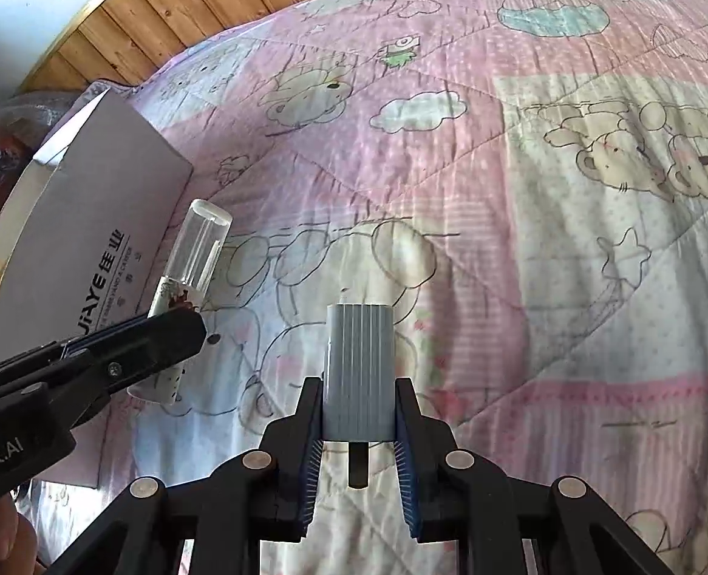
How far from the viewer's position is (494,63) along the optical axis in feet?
0.774

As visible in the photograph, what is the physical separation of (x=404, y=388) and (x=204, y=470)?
14.7cm

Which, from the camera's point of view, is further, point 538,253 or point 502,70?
point 502,70

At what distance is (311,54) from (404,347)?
0.335 meters

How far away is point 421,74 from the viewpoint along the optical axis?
0.261m

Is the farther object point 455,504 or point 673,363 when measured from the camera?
point 673,363

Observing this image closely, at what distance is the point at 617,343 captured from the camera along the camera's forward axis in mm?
133

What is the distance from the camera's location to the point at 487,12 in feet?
0.899

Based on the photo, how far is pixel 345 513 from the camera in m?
0.149

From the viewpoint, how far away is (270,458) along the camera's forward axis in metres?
0.078

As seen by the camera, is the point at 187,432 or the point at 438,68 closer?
the point at 187,432

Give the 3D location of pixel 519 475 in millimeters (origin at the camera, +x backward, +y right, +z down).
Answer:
(-129, 68, 77)

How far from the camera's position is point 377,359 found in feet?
0.357

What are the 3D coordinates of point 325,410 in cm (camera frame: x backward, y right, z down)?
(-10.4, -0.8, 3.6)

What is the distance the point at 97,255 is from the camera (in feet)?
0.766

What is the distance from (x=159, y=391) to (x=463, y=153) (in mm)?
205

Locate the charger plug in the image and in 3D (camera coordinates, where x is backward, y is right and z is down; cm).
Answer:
(359, 372), at (-10.7, 0.1, 2.5)

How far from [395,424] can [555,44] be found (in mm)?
307
